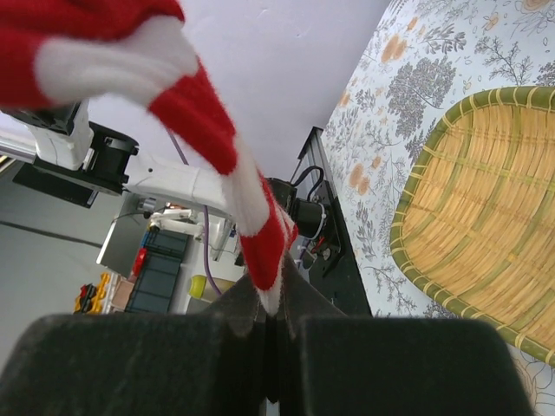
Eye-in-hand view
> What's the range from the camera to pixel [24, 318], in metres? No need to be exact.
about 2.34 m
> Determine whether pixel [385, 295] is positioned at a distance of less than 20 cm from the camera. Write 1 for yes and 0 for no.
0
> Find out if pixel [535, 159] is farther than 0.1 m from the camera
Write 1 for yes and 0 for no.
1
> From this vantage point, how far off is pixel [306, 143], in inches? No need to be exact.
about 33 in
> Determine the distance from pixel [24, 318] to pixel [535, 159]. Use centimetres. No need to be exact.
about 296 cm
